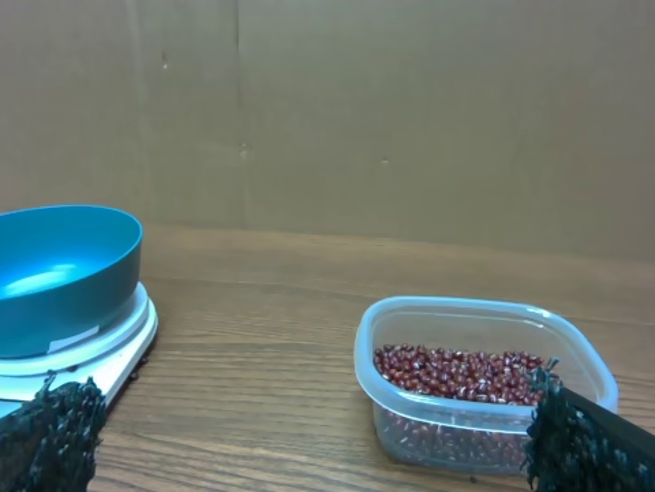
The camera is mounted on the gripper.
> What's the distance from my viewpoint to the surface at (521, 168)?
57.1 cm
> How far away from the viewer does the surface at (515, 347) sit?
34.3 cm
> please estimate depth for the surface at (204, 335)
41.4 cm
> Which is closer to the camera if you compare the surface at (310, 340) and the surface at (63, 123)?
The surface at (310, 340)
